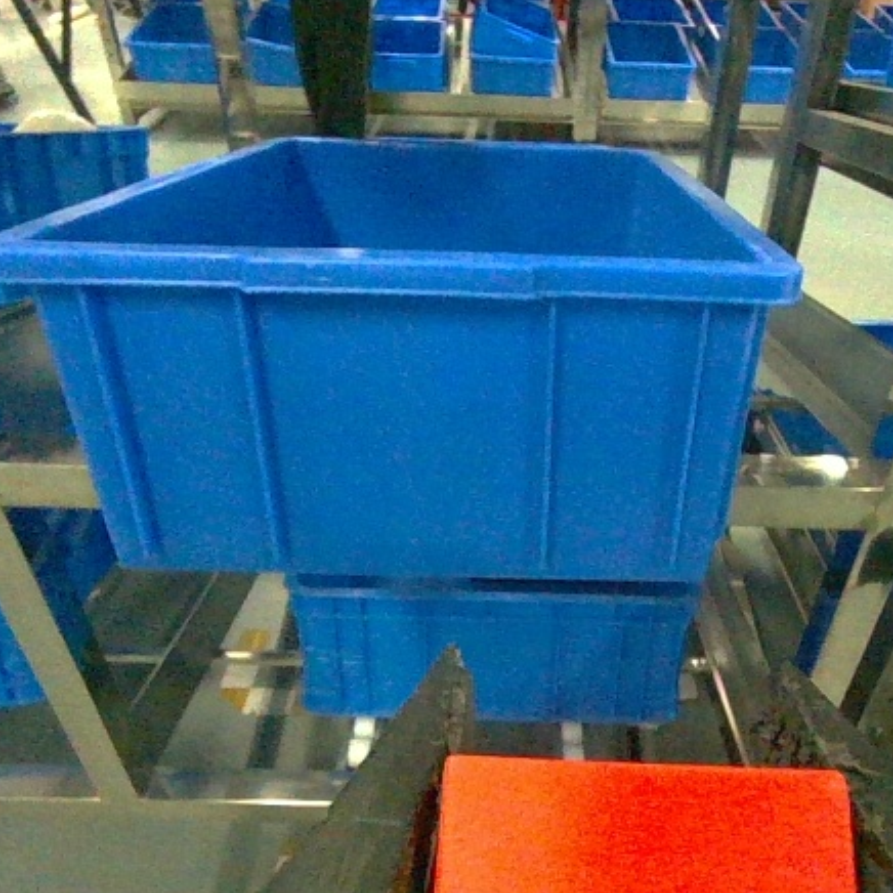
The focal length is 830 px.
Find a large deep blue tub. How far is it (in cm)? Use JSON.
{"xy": [404, 355], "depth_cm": 36.0}
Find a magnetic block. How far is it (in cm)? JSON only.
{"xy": [648, 869], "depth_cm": 6.6}
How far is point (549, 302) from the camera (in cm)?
34.1
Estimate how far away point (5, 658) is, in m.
0.854
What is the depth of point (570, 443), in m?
0.404
